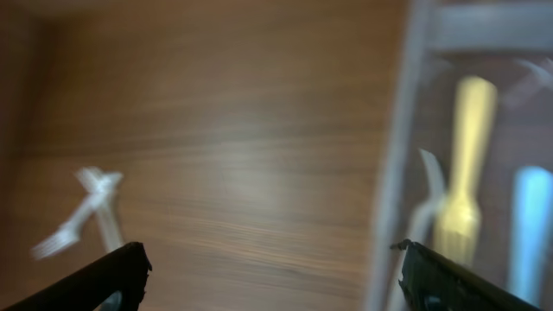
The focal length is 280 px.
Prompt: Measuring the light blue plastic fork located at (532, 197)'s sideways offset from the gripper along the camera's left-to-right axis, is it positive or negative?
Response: positive

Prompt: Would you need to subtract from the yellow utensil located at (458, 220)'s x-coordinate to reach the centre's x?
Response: yes

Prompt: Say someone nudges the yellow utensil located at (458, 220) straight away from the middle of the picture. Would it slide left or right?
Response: right

